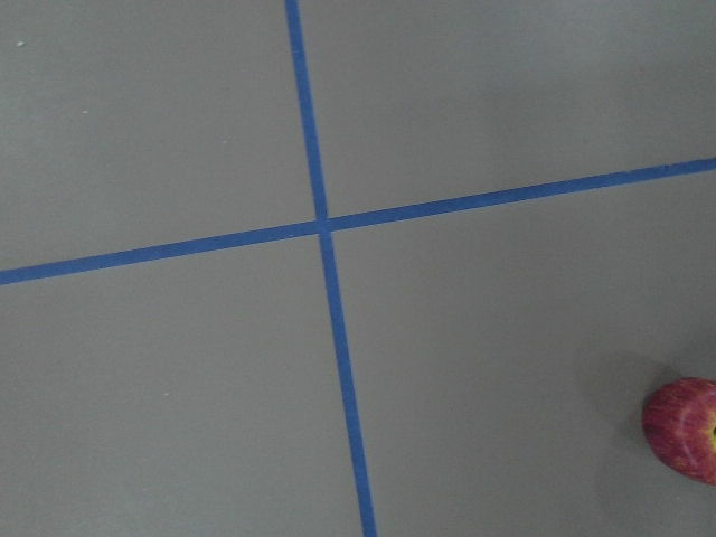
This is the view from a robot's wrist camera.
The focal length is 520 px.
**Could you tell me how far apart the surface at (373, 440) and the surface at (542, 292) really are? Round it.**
17 cm.

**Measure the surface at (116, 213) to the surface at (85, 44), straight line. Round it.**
13 cm.

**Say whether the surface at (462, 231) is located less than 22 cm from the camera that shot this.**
No.

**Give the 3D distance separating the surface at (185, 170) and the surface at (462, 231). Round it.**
21 cm.

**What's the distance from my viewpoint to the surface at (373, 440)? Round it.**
38 cm.

